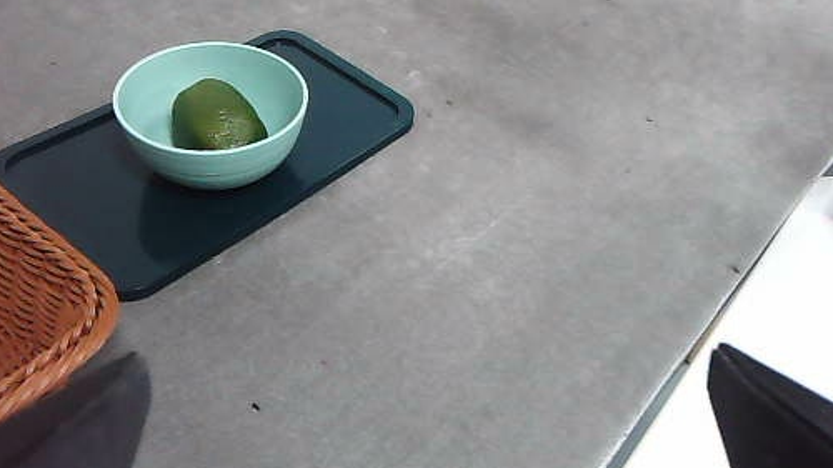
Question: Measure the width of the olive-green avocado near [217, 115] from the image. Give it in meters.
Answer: 0.054

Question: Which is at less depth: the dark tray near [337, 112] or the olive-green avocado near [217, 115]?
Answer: olive-green avocado

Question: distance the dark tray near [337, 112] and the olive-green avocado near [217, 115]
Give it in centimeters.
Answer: 11.1

